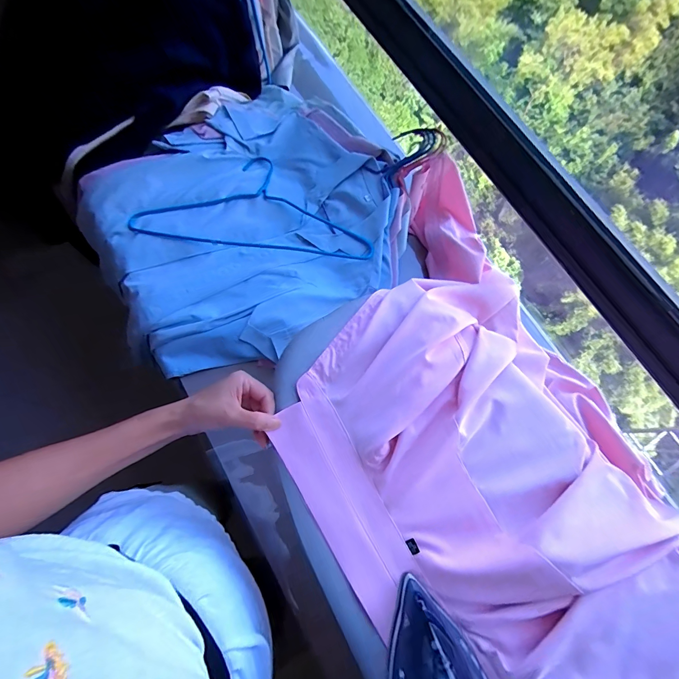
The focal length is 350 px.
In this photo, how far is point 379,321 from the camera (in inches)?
16.98

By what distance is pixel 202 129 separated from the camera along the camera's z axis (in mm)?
668

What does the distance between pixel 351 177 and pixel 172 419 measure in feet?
1.671

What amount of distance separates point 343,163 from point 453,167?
201mm

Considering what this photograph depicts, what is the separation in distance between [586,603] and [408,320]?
33.6 cm

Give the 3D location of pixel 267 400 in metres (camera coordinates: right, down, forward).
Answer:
(-0.084, 0.071, 0.404)

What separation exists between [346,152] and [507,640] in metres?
0.736

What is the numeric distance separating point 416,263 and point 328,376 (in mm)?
357

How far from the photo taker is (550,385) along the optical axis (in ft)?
1.948

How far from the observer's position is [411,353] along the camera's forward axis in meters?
0.410

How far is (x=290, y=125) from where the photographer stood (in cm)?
68.3

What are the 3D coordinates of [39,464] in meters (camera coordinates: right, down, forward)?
(-0.287, 0.119, 0.332)

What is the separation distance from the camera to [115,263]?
2.005 feet

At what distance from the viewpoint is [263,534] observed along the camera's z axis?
21.39 inches

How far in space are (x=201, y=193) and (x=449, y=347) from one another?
526 mm

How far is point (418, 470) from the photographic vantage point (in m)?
0.383

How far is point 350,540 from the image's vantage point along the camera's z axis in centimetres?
37.0

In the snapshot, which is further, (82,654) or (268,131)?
(268,131)

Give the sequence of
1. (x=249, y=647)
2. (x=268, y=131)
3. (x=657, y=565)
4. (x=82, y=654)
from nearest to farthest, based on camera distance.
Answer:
(x=82, y=654), (x=249, y=647), (x=657, y=565), (x=268, y=131)

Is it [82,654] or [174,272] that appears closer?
[82,654]

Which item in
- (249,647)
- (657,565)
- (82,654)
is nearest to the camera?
(82,654)

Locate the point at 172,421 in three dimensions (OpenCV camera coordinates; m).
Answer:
(-0.184, 0.090, 0.382)

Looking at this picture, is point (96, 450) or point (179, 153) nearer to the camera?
point (96, 450)
